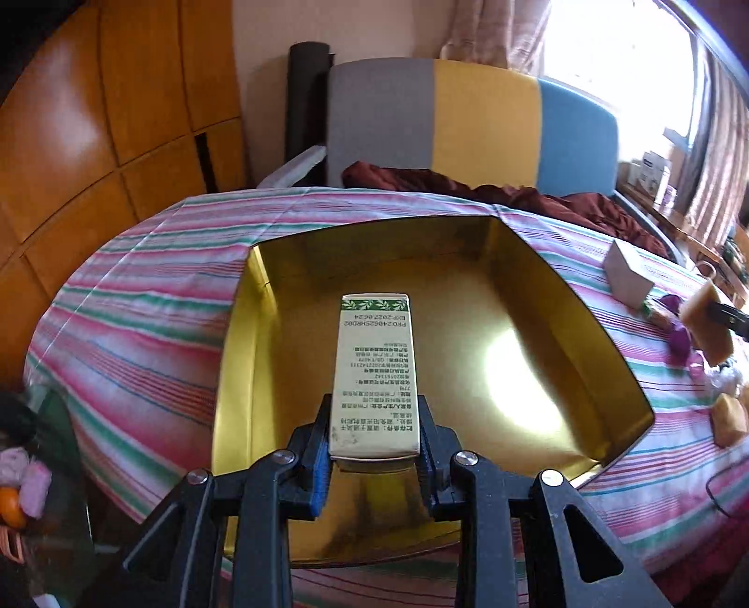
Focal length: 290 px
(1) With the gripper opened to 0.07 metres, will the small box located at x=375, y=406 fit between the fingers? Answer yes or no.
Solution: Yes
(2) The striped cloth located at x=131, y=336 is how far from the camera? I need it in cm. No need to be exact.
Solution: The depth is 25 centimetres.
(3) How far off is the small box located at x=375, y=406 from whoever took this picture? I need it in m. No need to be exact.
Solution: It's about 0.09 metres away.
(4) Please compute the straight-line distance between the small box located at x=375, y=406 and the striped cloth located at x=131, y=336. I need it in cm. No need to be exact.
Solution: My estimate is 32 centimetres.
